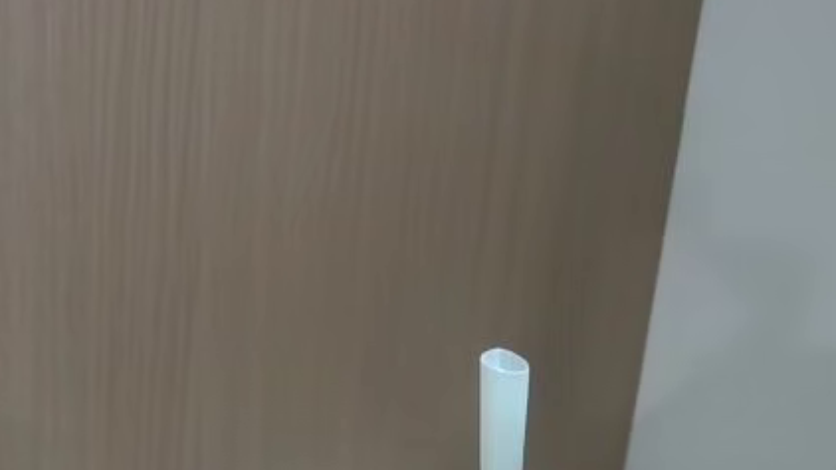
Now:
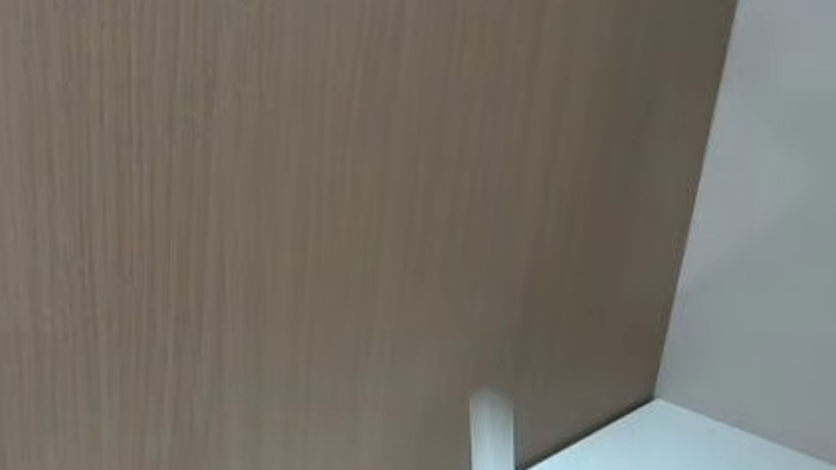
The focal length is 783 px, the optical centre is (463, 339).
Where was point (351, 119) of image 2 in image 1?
[322, 294]
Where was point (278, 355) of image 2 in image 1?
out of view
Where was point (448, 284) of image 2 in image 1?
[413, 423]
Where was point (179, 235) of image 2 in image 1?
[169, 402]
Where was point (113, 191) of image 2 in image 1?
[115, 371]
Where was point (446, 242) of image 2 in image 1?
[410, 388]
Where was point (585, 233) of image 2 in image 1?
[544, 367]
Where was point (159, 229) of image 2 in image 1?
[152, 399]
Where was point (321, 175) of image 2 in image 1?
[296, 342]
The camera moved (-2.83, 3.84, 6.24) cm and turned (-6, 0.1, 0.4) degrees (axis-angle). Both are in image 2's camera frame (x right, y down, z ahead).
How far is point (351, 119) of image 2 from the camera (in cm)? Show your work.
In image 1: (322, 294)
Lens distortion: small
With the camera's turn undone = (322, 294) rotated by (6, -0.1, -0.4) degrees = (318, 212)
Disparity in y = 212 - 119 = 93 px
Pixels from centre = 212 - 339 = -127 px
Depth = (focal length * move down - pixels from centre * move ahead) / disparity = (783 * 3.84 - (-127) * 6.24) / 93 = (3006.72 - (-792.48)) / 93 = 3799.2 / 93 = 40.9 cm
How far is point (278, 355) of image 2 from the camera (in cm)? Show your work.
In image 1: out of view, so can't triangulate
Depth ≈ 42.0 cm
